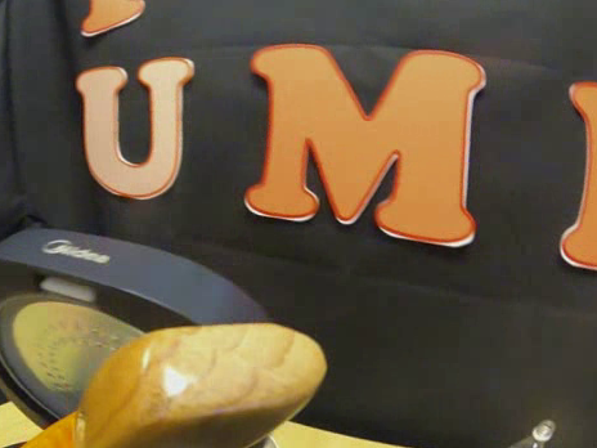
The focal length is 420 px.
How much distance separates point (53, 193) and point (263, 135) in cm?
50.1

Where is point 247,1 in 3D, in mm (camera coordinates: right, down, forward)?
(-45, -423, 611)

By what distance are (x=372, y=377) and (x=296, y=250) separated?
0.283m

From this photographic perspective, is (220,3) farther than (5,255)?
Yes

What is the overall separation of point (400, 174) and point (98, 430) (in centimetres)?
59.8

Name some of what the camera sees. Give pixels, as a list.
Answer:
- cooker lid (71, 330)

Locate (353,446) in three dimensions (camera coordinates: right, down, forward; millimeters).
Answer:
(138, 409, 609)

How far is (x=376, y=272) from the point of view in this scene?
0.647m

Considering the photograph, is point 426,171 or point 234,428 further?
point 426,171

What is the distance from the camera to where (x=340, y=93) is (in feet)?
2.002

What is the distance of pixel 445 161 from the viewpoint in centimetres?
59.6

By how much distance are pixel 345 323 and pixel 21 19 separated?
1053 mm

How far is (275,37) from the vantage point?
61.3 cm

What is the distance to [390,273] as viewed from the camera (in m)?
0.640

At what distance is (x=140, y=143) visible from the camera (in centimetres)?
71.1

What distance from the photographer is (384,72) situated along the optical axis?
59.0cm

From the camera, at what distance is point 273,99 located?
2.091 ft

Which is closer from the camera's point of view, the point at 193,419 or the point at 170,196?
the point at 193,419
